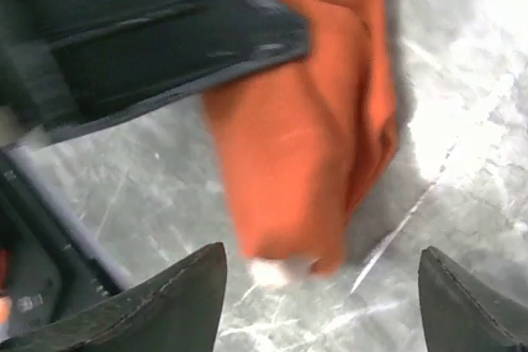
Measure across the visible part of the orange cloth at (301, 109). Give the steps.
Actual span ≈ 6.5 cm
Endpoints: (207, 119), (395, 100)
Span in pixels = √((395 - 207)² + (119 - 100)²) = 189 px
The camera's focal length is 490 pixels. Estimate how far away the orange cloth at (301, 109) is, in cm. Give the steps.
Distance from the camera = focal length × actual span / span in pixels = 490 × 6.5 / 189 = 16.9 cm
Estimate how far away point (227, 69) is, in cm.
15.1
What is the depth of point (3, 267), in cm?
34.4
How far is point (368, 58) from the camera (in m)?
0.167
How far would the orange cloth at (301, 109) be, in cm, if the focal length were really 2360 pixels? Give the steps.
Distance from the camera = focal length × actual span / span in pixels = 2360 × 6.5 / 189 = 81.2 cm
